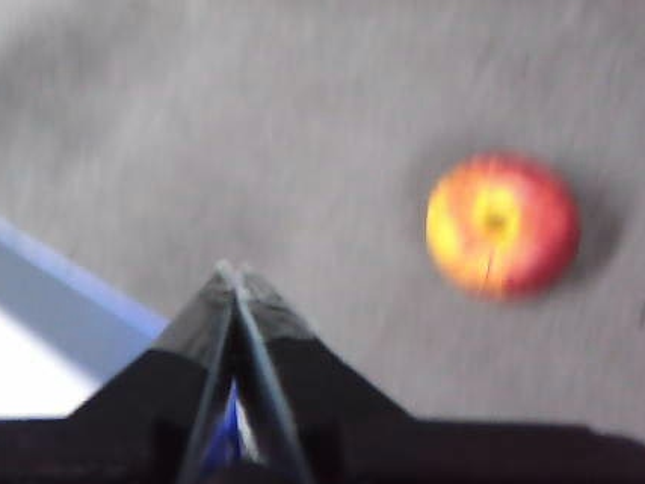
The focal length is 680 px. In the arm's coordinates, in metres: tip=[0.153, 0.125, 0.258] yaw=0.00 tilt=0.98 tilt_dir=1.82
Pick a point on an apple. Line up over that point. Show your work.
Apple: pixel (499, 224)
Spot straight below the gripper: (410, 470)
Error right in the image ≈ 0.062 m
Error up in the image ≈ 0.096 m
Image right, in the arm's axes = (cos(yaw), sin(yaw)) = (cos(0.00), sin(0.00)) = (1.000, 0.000)
Image up, in the arm's axes = (-sin(yaw), cos(yaw)) = (0.000, 1.000)
Move = error right × image right + error up × image up = 0.062 × (1.000, 0.000) + 0.096 × (0.000, 1.000) = (0.062, 0.096) m
New position = tip + move = (0.153, 0.125) + (0.062, 0.096) = (0.215, 0.221) m
Distance to move = √(0.062² + 0.096²) = 0.114 m
Lined up before the move (within 0.02 m)? 0.114 ≥ 0.02, so no
